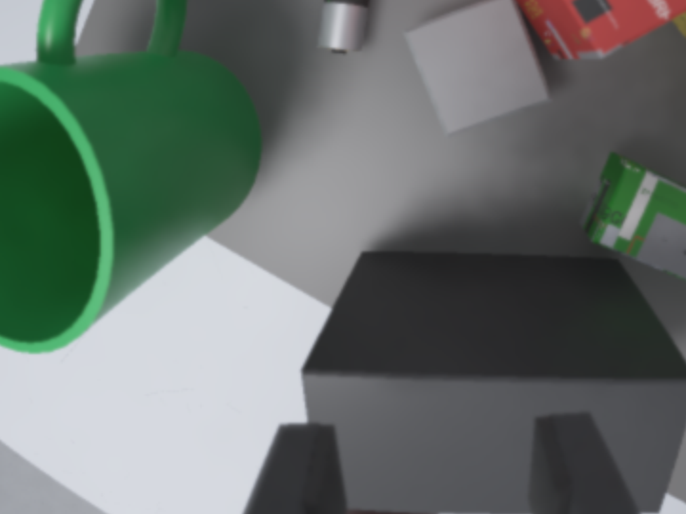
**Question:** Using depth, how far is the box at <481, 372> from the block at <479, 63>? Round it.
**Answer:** 9 cm.

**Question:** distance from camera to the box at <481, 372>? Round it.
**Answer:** 12 cm.

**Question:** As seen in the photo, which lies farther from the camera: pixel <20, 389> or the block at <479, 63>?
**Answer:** Pixel <20, 389>.

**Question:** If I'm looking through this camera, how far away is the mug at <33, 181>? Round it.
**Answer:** 17 cm.

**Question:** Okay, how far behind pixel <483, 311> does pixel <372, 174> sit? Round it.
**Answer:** 4 cm.

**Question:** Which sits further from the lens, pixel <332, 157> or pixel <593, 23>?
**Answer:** Pixel <332, 157>.

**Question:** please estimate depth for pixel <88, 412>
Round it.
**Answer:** 27 cm.

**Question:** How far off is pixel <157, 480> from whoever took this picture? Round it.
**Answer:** 27 cm.

